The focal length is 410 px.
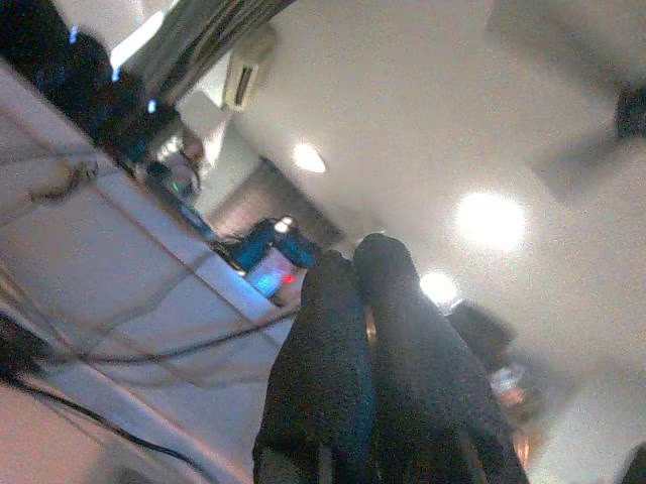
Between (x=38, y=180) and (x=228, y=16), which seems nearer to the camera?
(x=38, y=180)

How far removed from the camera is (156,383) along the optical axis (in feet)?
1.67

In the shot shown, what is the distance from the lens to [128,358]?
494 mm

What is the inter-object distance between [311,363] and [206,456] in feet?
1.80

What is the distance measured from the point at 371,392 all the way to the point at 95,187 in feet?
1.63

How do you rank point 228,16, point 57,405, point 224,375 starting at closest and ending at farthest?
point 57,405 < point 224,375 < point 228,16

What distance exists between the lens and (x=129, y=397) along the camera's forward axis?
494mm

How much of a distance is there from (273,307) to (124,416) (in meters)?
0.22

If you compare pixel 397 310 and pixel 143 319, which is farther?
pixel 143 319

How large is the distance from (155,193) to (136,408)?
0.877 feet

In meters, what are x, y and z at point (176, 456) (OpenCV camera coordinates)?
(-0.187, 0.268, 0.505)

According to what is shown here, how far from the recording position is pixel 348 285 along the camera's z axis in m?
0.08

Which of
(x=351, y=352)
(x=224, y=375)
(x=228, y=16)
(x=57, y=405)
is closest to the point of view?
(x=351, y=352)

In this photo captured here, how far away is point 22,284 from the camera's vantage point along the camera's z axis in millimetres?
450

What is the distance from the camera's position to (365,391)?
6.0 cm

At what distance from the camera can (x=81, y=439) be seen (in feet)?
1.37

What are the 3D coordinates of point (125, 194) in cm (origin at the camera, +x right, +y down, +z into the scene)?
(-23.3, -5.7, 47.2)

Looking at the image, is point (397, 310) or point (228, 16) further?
point (228, 16)

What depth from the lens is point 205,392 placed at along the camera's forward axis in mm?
527

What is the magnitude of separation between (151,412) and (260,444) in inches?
20.67

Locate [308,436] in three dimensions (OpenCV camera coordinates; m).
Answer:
(-0.002, 0.026, 0.055)

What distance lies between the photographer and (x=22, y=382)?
424 mm

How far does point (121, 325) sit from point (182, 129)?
10.69 inches
